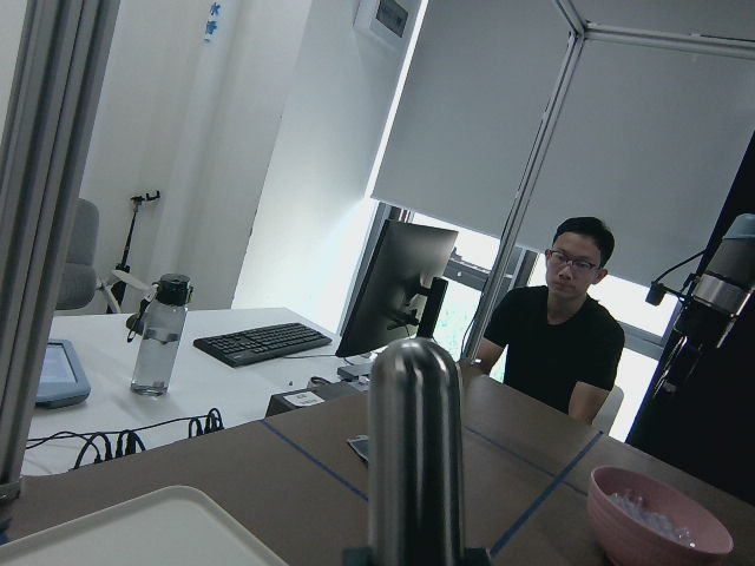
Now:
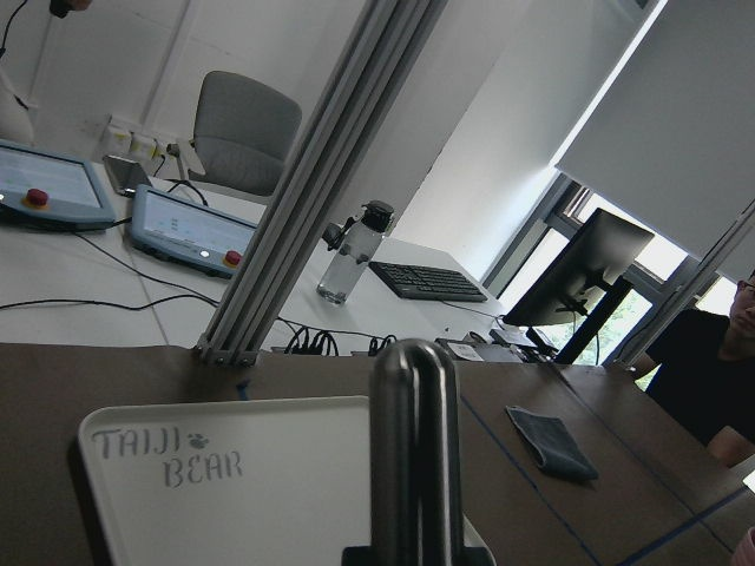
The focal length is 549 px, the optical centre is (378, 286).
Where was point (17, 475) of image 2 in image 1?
out of view
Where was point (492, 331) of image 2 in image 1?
[339, 370]
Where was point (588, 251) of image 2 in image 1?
[394, 263]
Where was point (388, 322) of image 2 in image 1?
[220, 396]
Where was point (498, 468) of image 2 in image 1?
[343, 507]
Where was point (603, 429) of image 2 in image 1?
hidden
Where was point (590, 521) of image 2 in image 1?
hidden
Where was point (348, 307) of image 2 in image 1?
[171, 395]
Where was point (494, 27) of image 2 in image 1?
[269, 85]
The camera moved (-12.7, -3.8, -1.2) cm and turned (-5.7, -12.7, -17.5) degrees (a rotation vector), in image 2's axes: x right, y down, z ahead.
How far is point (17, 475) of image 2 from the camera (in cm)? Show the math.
Same point in image 1: out of view, so can't triangulate
Depth ≈ 41.0 cm
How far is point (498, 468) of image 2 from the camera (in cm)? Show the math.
Same point in image 1: (343, 507)
Lens distortion: small
Without the rotation = (343, 507) rotated by (5.7, 12.7, 17.5) degrees = (408, 444)
Disparity in x = 408 - 498 = -90 px
Pixels from centre = 408 - 378 = 30 px
Depth = (focal length × move right - pixels from centre × move ahead) / disparity = (549 × (-12.7) - 30 × (-1.2)) / (-90) = (-6972.3 - (-36)) / (-90) = -6936.3 / (-90) = 77.1 cm
